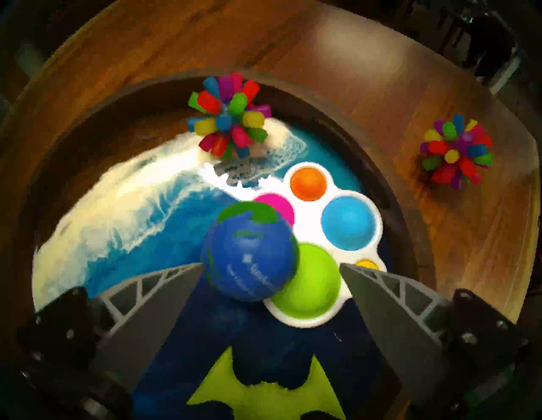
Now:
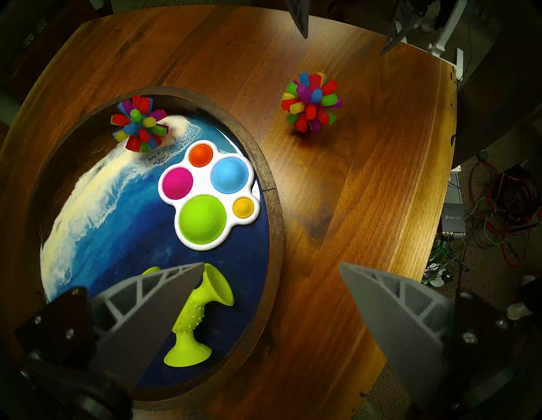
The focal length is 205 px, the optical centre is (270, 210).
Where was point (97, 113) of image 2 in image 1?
[154, 86]
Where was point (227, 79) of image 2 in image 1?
[338, 89]
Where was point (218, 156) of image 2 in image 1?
[333, 191]
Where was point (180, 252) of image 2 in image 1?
[259, 321]
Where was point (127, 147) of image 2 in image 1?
[202, 144]
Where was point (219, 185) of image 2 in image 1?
[334, 234]
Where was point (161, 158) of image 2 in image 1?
[245, 172]
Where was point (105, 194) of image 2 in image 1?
[148, 203]
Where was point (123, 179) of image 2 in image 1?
[181, 189]
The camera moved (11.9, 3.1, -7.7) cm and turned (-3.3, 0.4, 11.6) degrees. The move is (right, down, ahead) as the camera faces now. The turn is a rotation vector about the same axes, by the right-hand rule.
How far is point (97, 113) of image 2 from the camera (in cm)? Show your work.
Match in image 1: (154, 86)
Lens distortion: too large to triangulate
Estimated depth ≈ 27.0 cm
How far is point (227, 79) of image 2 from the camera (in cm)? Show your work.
Match in image 1: (338, 89)
Lens distortion: too large to triangulate
Estimated depth ≈ 31.3 cm
